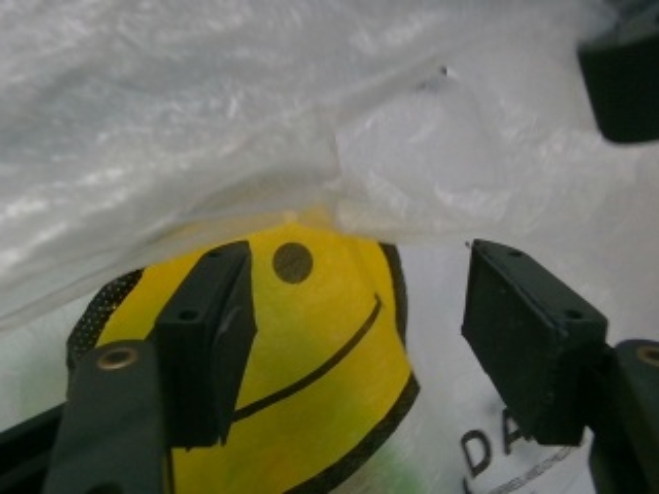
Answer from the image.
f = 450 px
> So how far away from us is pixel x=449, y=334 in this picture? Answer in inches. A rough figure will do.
7 inches
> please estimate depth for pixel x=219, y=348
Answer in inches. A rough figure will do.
3 inches
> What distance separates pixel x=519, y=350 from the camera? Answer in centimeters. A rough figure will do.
8 centimeters
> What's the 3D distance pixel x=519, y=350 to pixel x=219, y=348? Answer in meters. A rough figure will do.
0.05 meters
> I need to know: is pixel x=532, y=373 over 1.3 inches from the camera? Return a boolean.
True
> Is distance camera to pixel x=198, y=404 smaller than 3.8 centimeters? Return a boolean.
False
